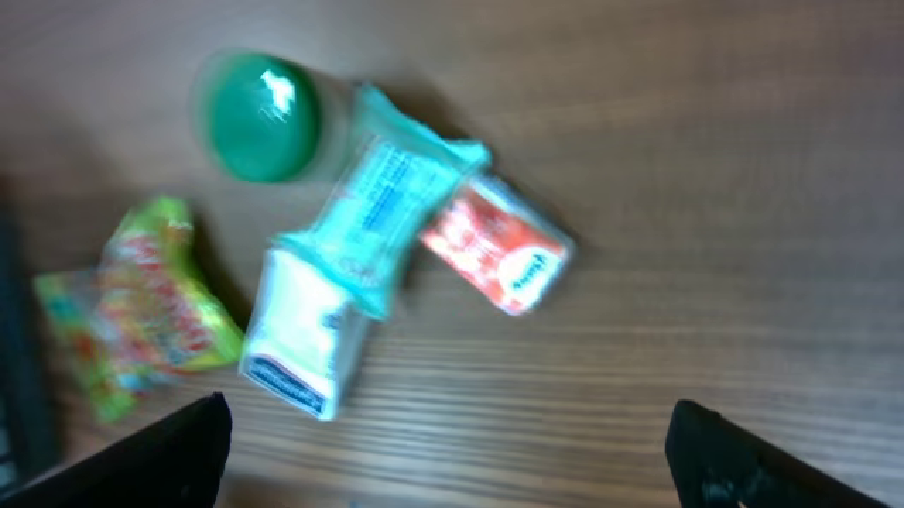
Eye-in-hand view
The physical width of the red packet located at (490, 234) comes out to 7 centimetres.
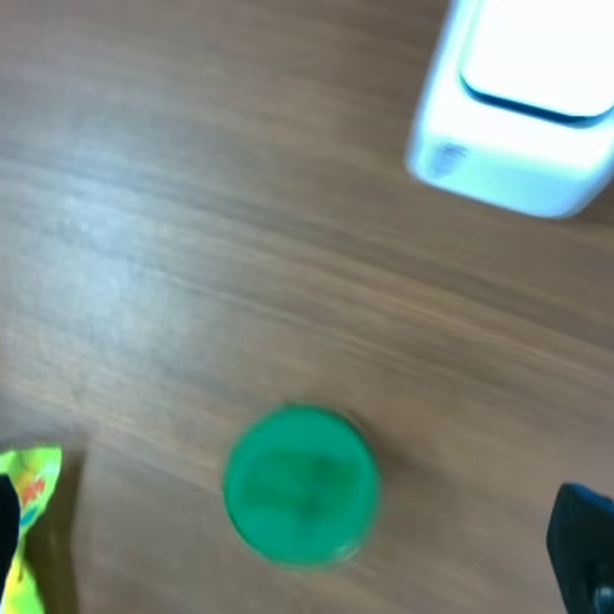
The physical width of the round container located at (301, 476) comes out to 7 centimetres.
